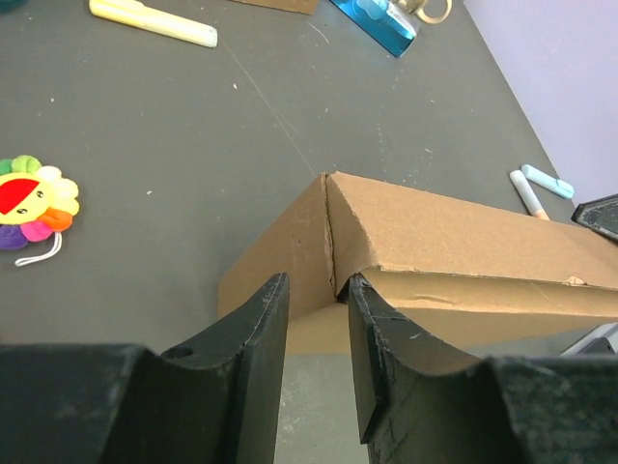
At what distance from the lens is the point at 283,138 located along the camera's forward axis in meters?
0.407

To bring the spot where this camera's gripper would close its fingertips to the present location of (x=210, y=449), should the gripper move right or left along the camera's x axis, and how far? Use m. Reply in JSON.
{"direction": "left", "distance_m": 0.017}

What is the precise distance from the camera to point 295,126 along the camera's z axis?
16.62 inches

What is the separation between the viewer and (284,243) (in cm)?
19.7

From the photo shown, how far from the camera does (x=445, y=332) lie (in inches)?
8.76

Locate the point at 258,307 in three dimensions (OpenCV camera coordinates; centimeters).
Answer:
(-1.5, 2.1, 10.5)

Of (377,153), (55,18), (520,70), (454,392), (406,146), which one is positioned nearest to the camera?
(454,392)

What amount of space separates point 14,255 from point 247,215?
17.5 centimetres

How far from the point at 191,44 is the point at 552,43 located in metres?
0.683

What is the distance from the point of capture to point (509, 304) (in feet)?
0.619

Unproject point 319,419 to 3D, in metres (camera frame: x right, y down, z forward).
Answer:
(0.004, 0.154, 0.310)

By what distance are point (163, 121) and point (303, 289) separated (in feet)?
0.836

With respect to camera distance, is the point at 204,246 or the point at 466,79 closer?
the point at 204,246

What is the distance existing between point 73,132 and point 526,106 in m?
0.800

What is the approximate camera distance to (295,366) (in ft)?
1.043

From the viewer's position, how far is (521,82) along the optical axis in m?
0.766

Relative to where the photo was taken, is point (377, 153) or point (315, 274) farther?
point (377, 153)

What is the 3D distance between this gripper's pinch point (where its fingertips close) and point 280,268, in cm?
5.2

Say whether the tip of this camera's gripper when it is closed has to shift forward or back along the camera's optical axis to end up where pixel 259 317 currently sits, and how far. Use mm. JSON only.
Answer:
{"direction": "back", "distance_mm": 51}

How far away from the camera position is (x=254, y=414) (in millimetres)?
73

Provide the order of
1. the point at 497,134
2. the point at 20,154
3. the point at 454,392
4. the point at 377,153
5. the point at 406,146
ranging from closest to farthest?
the point at 454,392, the point at 20,154, the point at 377,153, the point at 406,146, the point at 497,134

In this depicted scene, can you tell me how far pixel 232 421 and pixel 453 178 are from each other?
52.2cm

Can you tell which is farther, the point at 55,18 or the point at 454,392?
the point at 55,18

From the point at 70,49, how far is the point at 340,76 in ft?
0.990

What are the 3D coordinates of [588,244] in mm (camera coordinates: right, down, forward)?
(181, 8, 245)

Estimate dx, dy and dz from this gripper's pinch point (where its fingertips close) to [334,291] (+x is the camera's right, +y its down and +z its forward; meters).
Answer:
(0.007, 0.004, 0.002)

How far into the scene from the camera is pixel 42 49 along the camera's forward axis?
1.040 feet
